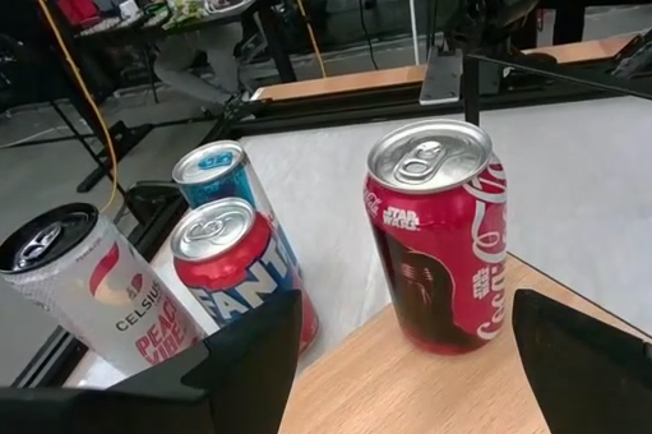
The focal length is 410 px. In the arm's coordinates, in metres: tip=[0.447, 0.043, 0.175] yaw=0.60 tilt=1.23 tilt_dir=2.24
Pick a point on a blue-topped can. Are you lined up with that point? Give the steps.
Blue-topped can: at (211, 172)
Where the gripper would land if it went straight down: below the image
Gap right in the image ≈ -0.127 m
Gap up in the image ≈ 0.169 m
Image right, in the arm's axes = (cos(yaw), sin(yaw)) = (cos(0.60), sin(0.60)) = (0.825, 0.565)
Image up, in the arm's axes = (-sin(yaw), cos(yaw)) = (-0.565, 0.825)
Move = gap right × image right + gap up × image up = -0.127 × (0.825, 0.565) + 0.169 × (-0.565, 0.825) = (-0.200, 0.068) m
Target = tip + move = (0.447, 0.043) + (-0.200, 0.068) = (0.247, 0.111) m
Length of the move = √((-0.200)² + 0.068²) = 0.211 m
Lined up (within 0.02 m)? 0.211 ≥ 0.02, so no
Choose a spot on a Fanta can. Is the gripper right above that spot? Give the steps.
Fanta can: at (231, 267)
Where the gripper would land if it went straight down: below the image
Gap right in the image ≈ -0.103 m
Gap up in the image ≈ 0.099 m
Image right, in the arm's axes = (cos(yaw), sin(yaw)) = (cos(0.60), sin(0.60)) = (0.825, 0.565)
Image up, in the arm's axes = (-sin(yaw), cos(yaw)) = (-0.565, 0.825)
Move = gap right × image right + gap up × image up = -0.103 × (0.825, 0.565) + 0.099 × (-0.565, 0.825) = (-0.141, 0.023) m
Target = tip + move = (0.447, 0.043) + (-0.141, 0.023) = (0.306, 0.066) m
Length of the move = √((-0.141)² + 0.023²) = 0.143 m
Lined up (within 0.02 m)? 0.143 ≥ 0.02, so no
